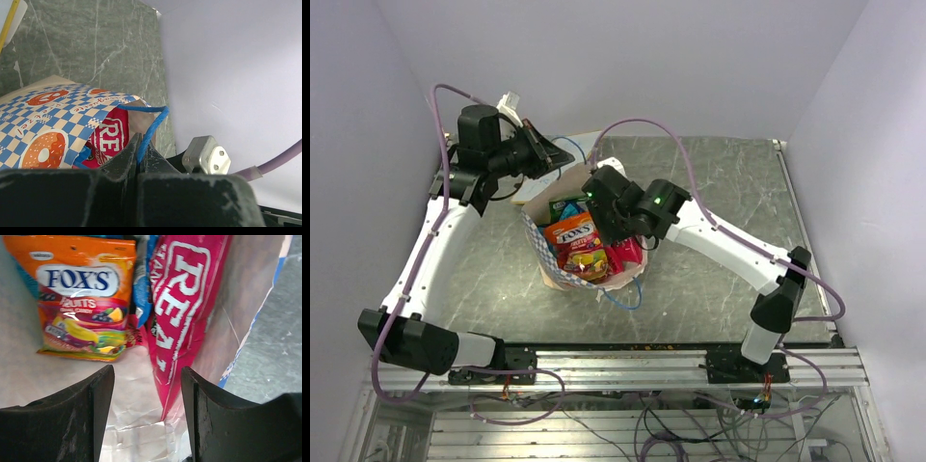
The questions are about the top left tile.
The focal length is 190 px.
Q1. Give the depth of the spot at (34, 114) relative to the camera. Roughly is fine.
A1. 9 inches

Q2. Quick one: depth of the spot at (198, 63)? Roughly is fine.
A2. 32 inches

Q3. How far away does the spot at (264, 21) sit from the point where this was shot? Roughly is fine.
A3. 26 inches

